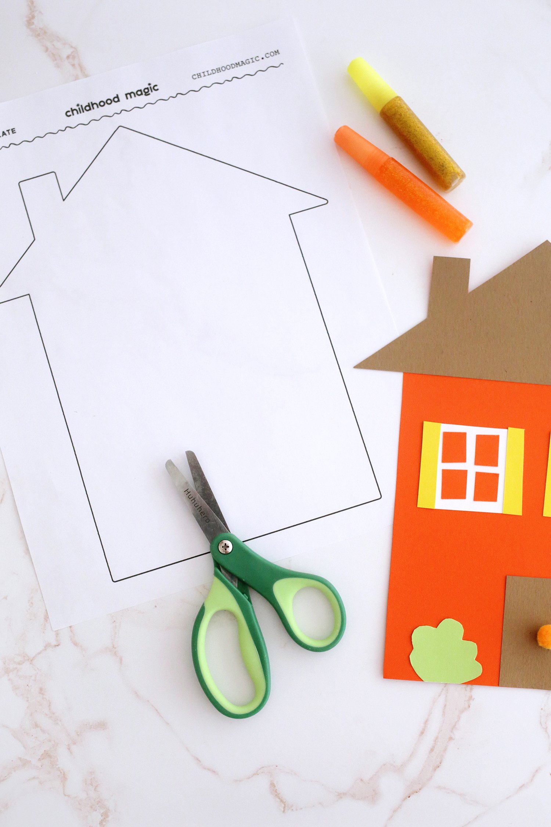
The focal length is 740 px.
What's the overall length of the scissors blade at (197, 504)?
4.6 cm, roughly.
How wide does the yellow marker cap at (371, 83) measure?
1.3 cm, roughly.
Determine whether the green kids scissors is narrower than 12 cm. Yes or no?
Yes
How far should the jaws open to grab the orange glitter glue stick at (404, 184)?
Approximately 1.5 cm.
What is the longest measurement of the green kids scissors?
close to 13.1 cm
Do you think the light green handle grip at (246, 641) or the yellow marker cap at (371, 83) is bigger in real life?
That's the light green handle grip.
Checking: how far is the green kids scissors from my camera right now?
37.2 cm.
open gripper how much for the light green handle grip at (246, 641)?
About 3.6 cm across.
